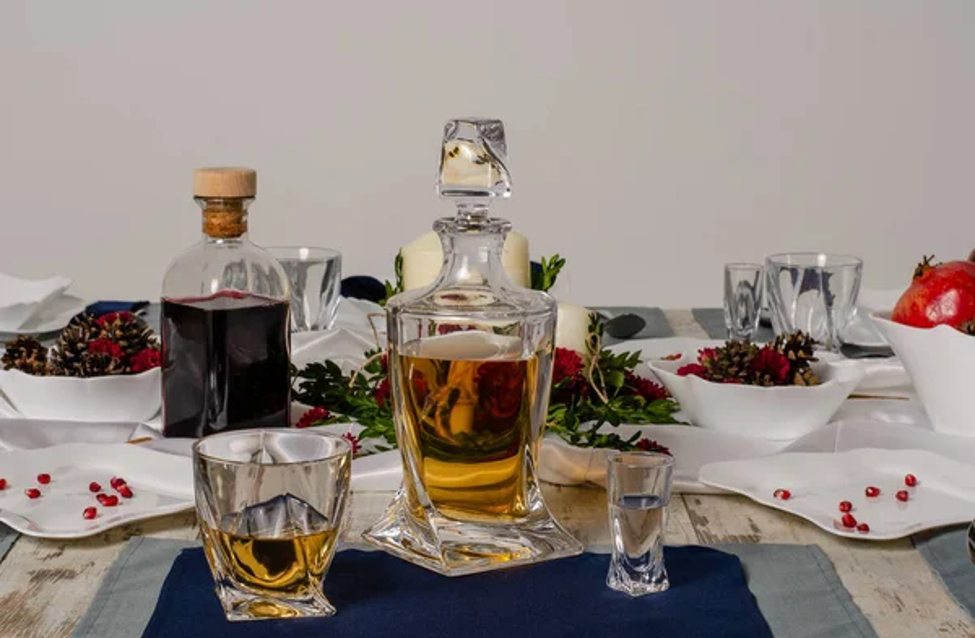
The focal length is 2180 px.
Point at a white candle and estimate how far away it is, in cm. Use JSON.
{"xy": [433, 260], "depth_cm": 163.0}
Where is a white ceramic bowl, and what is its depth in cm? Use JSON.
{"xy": [759, 401], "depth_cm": 153.0}
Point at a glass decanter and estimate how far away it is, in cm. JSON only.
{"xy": [472, 388], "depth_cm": 129.1}
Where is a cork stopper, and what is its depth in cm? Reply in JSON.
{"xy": [225, 182], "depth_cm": 145.2}
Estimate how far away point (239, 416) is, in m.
1.480
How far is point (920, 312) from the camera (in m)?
1.548
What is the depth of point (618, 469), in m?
1.246
